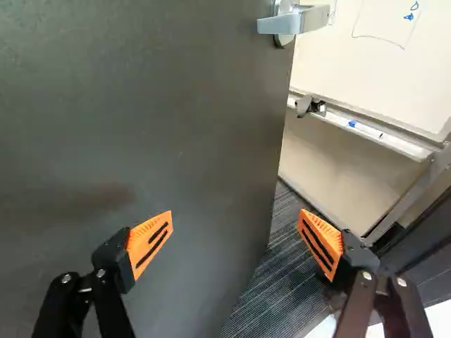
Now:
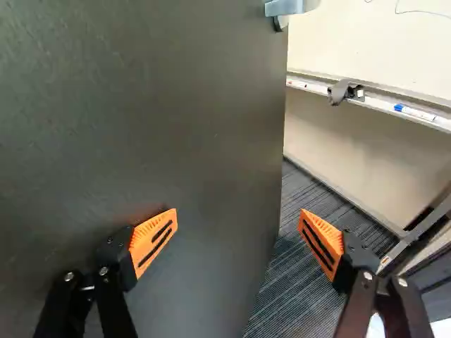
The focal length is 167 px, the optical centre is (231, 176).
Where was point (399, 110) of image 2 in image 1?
[353, 125]
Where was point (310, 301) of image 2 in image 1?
[270, 302]
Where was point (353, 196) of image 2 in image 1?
[319, 204]
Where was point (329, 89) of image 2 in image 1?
[296, 102]
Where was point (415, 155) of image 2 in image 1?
[370, 168]
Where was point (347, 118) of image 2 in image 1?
[315, 130]
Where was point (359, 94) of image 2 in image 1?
[322, 109]
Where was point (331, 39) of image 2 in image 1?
[299, 56]
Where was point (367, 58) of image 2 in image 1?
[328, 77]
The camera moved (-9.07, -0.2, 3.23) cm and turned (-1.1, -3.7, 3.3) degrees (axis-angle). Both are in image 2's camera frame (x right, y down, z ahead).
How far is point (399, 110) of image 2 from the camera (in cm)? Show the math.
Match in image 1: (353, 125)
Lens distortion: too large to triangulate
Depth by eye ≈ 55.2 cm
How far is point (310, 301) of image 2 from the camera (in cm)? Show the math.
Match in image 1: (270, 302)
Lens distortion: small
With the camera's turn undone = (270, 302) rotated by (1.1, 3.7, -3.3) degrees = (288, 297)
Shift in x = 288 − 310 = -22 px
Pixels from centre = 288 − 231 = 57 px
Depth = (focal length × move right − pixels from centre × move ahead) / shift = (167 × (-9.07) − 57 × 3.23) / (-22) = (-1514.69 − 184.11) / (-22) = -1698.8 / (-22) = 77.2 cm
